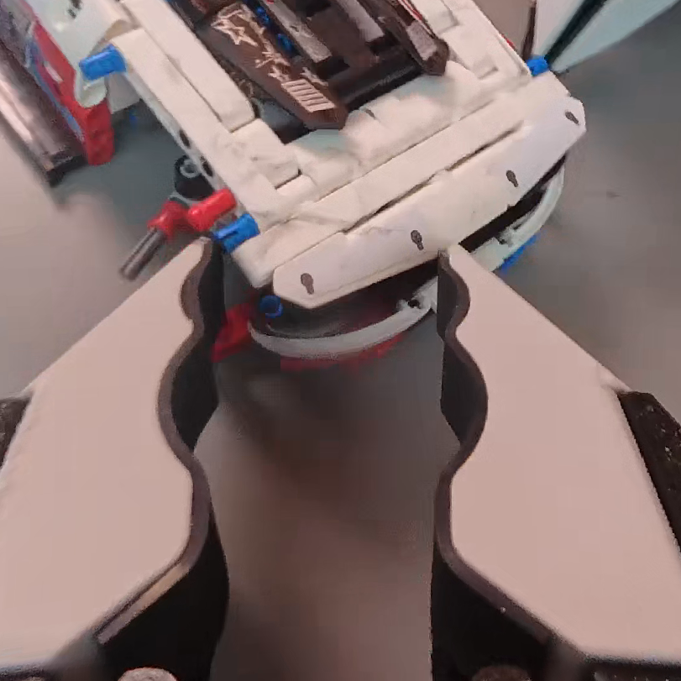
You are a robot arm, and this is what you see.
Please give distance of the brick-built race car at (328, 141) from the spot at (645, 213).
a) 0.13 m b) 0.18 m c) 0.38 m d) 0.26 m
Answer: a)
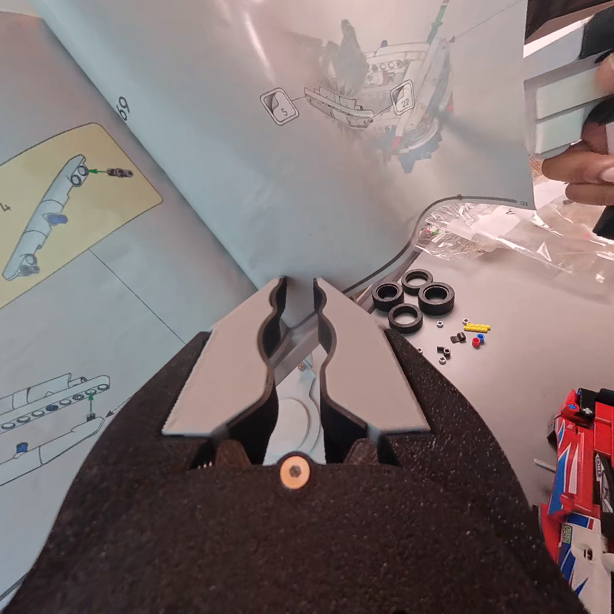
Please give distance of the open instruction booklet at (206, 139) from the raised page at (332, 206).
a) 0.08 m b) 0.05 m c) 0.11 m
Answer: a)
